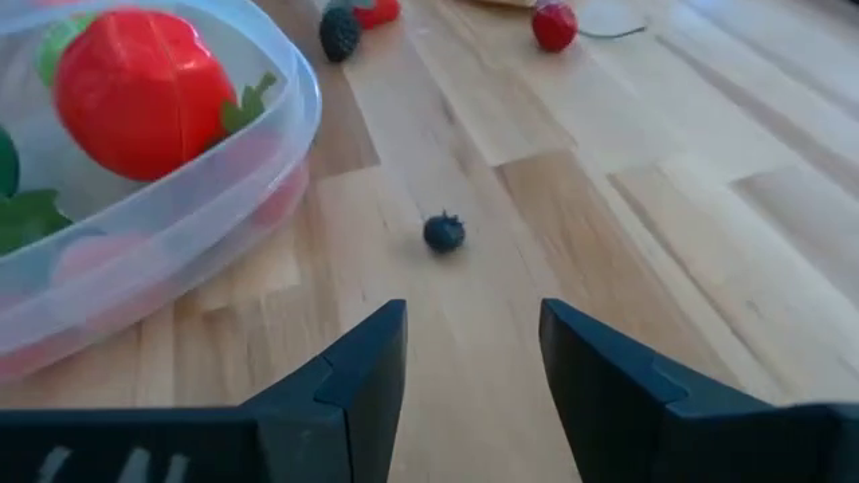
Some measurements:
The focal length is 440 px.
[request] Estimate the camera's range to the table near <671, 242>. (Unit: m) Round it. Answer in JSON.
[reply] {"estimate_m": 0.16}
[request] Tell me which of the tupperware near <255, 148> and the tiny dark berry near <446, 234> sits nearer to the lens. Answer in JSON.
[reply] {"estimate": "tupperware"}
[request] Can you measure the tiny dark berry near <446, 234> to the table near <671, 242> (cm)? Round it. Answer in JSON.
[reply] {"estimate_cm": 9}
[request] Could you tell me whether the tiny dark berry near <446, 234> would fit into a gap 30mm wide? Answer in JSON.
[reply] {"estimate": true}
